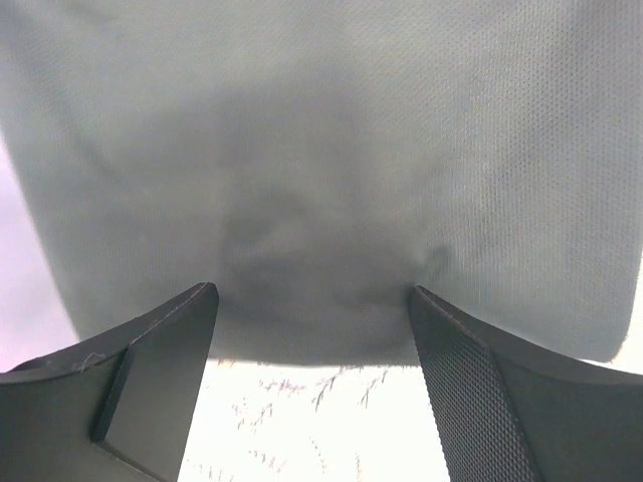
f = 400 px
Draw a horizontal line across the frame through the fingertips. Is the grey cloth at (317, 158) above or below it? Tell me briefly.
The grey cloth at (317, 158) appears above the fingertips in the frame.

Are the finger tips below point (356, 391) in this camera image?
No.

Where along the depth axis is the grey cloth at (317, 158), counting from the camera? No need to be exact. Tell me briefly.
Maybe 14 cm.

